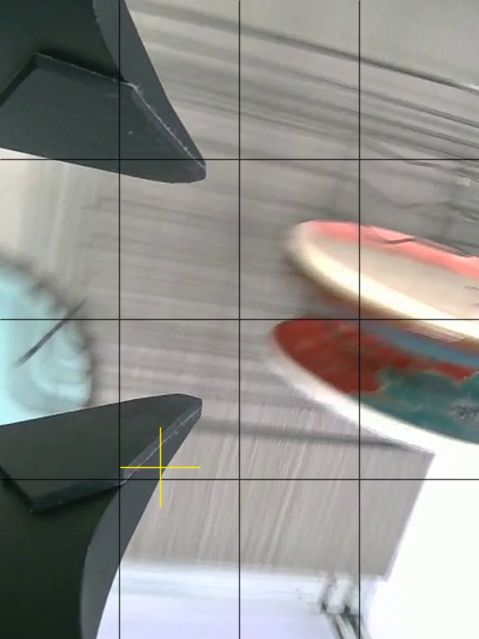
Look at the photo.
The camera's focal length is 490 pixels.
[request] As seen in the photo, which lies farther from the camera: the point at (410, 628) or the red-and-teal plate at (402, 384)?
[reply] The point at (410, 628)
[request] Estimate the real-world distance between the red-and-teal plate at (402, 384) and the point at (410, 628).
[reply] About 323 mm
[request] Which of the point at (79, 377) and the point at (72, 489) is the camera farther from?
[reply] The point at (79, 377)
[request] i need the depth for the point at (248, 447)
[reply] About 486 mm
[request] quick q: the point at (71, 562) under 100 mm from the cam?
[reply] Yes
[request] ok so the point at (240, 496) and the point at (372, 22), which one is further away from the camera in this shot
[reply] The point at (240, 496)
